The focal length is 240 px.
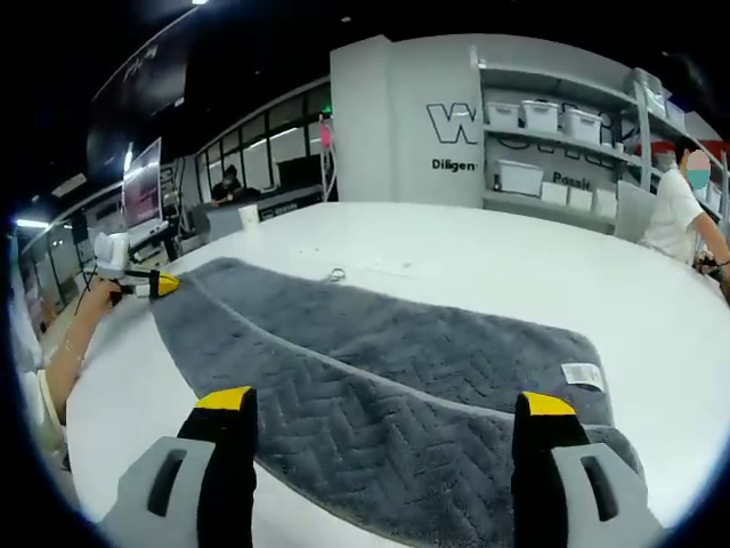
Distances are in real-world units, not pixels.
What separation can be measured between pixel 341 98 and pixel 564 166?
249.9 centimetres

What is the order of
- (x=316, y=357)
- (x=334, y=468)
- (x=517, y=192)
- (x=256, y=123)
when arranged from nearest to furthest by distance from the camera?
(x=334, y=468)
(x=316, y=357)
(x=517, y=192)
(x=256, y=123)

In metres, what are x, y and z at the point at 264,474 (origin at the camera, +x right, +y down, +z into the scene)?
(-0.074, 0.122, 0.108)

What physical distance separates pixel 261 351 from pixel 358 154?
2675 millimetres

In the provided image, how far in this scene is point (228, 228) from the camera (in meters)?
2.24

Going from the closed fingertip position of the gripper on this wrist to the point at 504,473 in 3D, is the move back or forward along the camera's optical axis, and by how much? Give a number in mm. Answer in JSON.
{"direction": "back", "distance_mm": 29}

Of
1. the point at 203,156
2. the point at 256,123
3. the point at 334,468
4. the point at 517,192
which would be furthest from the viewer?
the point at 203,156

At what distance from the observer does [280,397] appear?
0.17 metres

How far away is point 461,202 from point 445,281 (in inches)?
91.18

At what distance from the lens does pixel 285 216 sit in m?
0.91

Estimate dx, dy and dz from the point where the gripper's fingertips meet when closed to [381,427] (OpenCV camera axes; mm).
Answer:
(-9, 40, 16)

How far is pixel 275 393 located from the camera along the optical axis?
171 mm

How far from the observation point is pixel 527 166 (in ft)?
5.12

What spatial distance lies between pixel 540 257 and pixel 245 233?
843 mm

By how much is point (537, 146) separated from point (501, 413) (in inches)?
101.07

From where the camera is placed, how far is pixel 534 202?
159.9cm

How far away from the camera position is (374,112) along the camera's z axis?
2119 mm

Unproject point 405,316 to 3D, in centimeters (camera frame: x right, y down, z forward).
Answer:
(3.0, 3.4, 25.8)

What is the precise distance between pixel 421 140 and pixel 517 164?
3.519 ft

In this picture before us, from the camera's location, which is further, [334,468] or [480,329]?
[480,329]

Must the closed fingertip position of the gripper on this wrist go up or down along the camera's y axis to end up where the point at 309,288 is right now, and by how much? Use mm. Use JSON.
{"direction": "up", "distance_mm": 51}

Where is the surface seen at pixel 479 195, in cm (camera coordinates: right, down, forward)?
(104.4, -91.9, 221.0)

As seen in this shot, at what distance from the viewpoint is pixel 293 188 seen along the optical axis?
251.8 cm

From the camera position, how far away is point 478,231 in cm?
55.9

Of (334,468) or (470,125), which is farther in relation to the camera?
(470,125)

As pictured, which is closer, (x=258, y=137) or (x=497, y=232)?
(x=497, y=232)

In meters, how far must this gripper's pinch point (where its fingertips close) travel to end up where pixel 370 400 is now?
0.05
